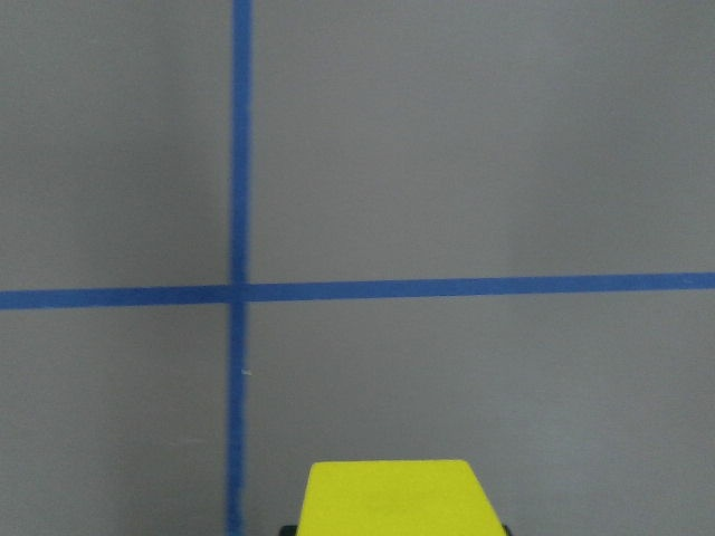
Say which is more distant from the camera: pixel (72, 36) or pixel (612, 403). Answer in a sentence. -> That's pixel (612, 403).
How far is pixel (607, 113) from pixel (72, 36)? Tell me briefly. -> Around 28.1 cm.
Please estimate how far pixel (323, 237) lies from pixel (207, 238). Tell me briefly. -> 6.0 cm or so.
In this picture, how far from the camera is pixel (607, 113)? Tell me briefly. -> Maybe 28.6 cm.
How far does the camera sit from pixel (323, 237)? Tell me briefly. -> About 27.6 cm.
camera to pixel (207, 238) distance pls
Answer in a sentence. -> Its depth is about 27.0 cm.
